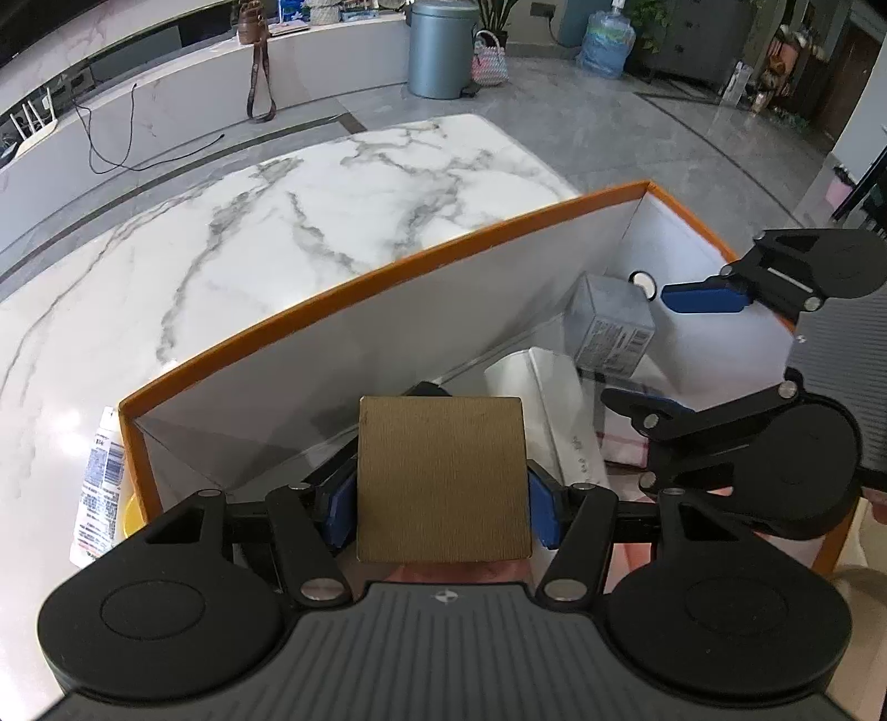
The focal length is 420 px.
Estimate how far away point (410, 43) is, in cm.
118.6
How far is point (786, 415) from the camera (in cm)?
10.0
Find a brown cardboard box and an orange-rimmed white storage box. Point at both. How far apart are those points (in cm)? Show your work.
Brown cardboard box: at (440, 476), depth ≈ 12.8 cm
Orange-rimmed white storage box: at (390, 272), depth ≈ 15.1 cm
Difference across the image ≈ 7.3 cm
Depth difference = 15.1 - 12.8 = 2.3 cm
Total distance = √(difference across the image² + depth difference²) = √(7.3² + 2.3²) = 7.7 cm
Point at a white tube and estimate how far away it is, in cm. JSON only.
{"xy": [100, 482], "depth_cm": 17.4}
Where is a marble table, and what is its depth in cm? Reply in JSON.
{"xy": [276, 221], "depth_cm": 32.7}
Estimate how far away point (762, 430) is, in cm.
11.2
